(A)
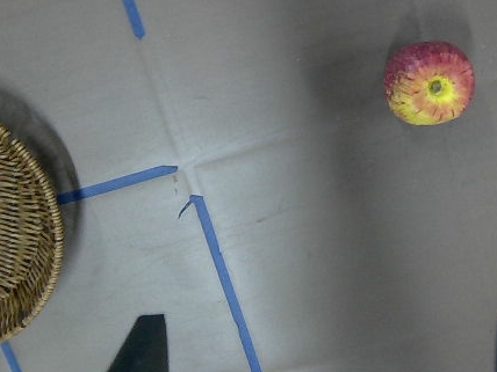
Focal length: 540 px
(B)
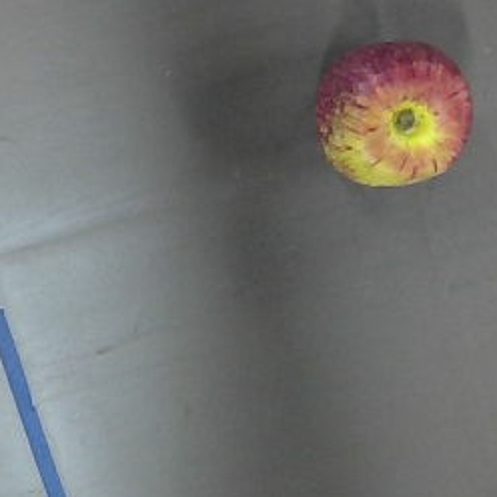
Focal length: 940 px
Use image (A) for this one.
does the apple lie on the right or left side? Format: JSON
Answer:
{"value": "right"}
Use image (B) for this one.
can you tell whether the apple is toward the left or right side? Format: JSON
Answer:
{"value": "right"}
